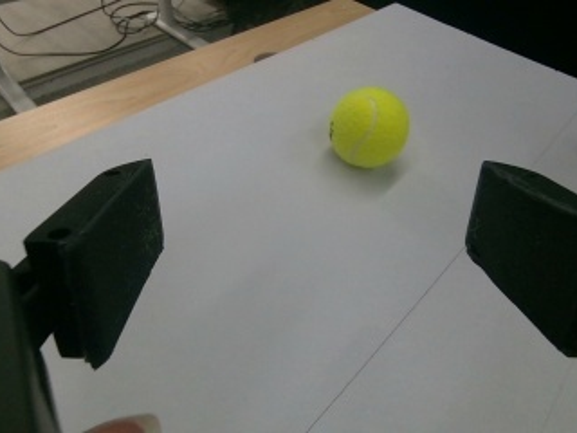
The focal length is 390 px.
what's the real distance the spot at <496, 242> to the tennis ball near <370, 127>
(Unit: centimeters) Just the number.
22.6
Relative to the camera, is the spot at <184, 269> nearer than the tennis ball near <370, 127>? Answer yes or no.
yes
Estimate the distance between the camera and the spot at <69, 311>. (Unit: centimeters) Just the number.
7.0
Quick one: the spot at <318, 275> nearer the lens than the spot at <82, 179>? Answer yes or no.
yes
